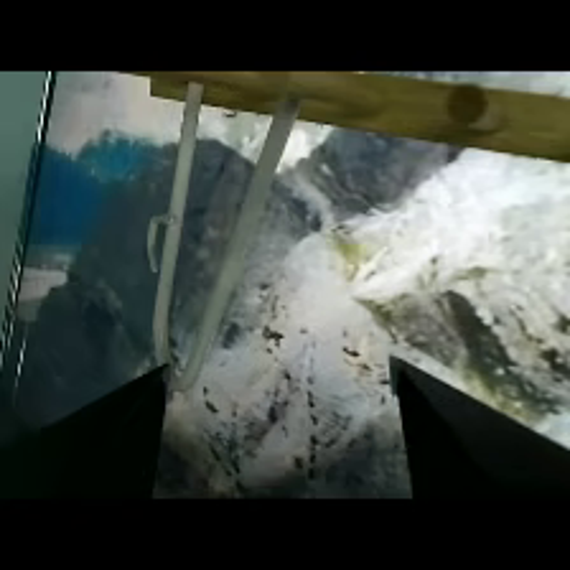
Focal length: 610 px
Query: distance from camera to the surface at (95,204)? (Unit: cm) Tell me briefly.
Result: The surface at (95,204) sits about 28.7 cm away.
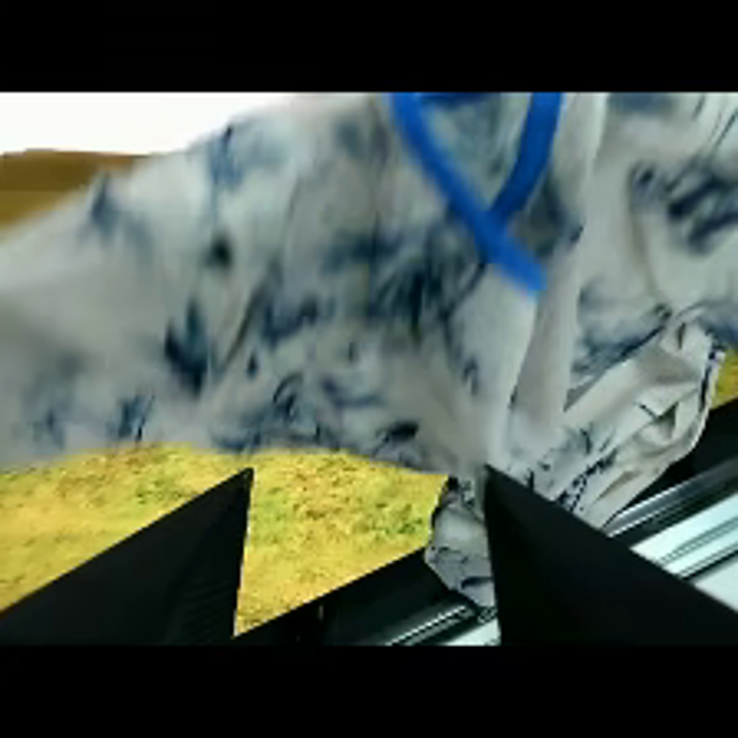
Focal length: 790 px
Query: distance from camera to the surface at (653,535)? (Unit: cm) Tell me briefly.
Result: The surface at (653,535) sits about 58.2 cm away.
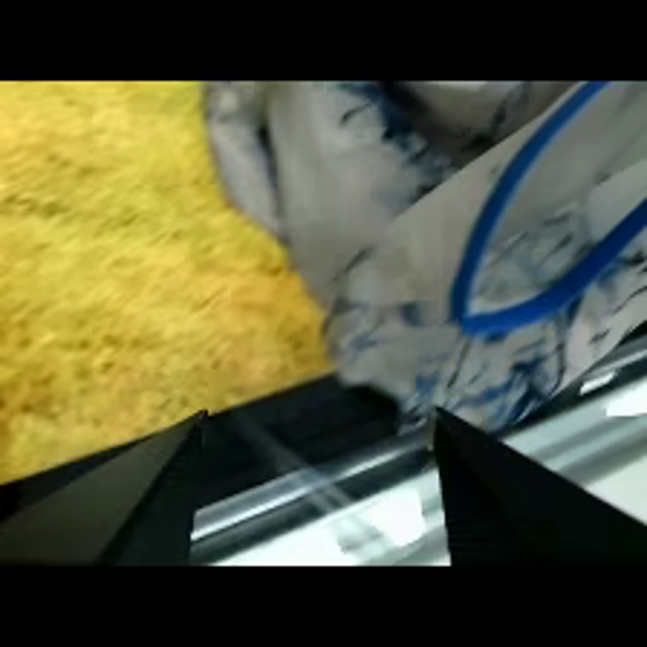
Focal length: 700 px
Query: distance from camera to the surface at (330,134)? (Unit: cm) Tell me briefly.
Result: The surface at (330,134) sits about 27.9 cm away.
